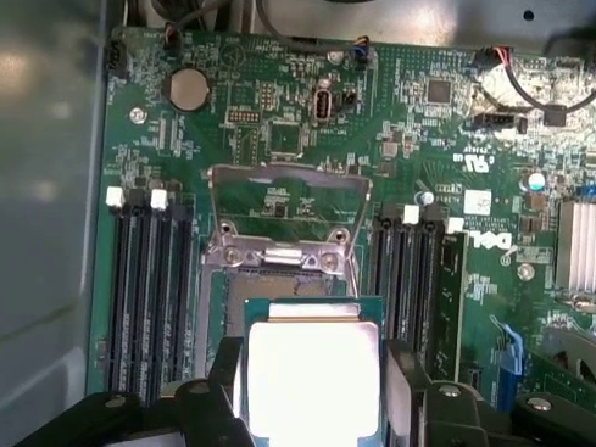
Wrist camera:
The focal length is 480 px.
How much distance lies between the surface at [148, 73] and the cpu at [313, 383], point to point (cm)? Reply in plain English.
Answer:
Best guess: 17.1 centimeters.
How much distance lies between the surface at [581, 266] and the open socket at [282, 257], point to point (cm)? Reply in plain English.
Answer:
Best guess: 14.2 centimeters.
How much distance lies between the surface at [503, 16] and the surface at [516, 113], point to point (cm)? Reply in plain English.
Answer:
Best guess: 5.9 centimeters.
How much distance lies between the surface at [163, 253] and the surface at [358, 383], point to point (cm)? Reply in plain English.
Answer:
Best guess: 12.5 centimeters.
Camera distance of the open socket at [282, 257] (cm)? Reply in plain English.
Answer:
23.0 centimeters or so.
